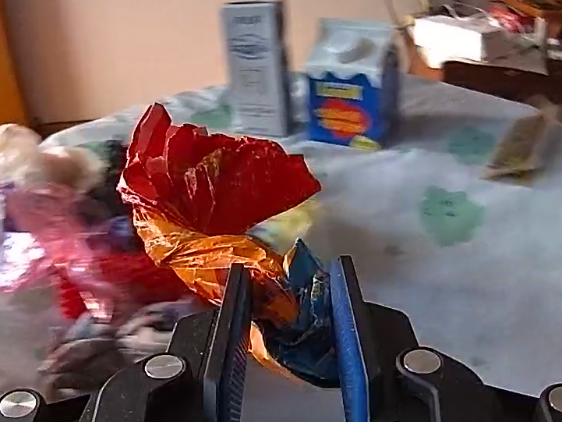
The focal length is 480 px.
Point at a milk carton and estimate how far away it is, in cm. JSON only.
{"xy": [353, 63], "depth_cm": 40.7}
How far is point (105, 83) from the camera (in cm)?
190.1
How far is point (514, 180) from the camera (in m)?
0.346
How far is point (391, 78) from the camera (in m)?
0.426
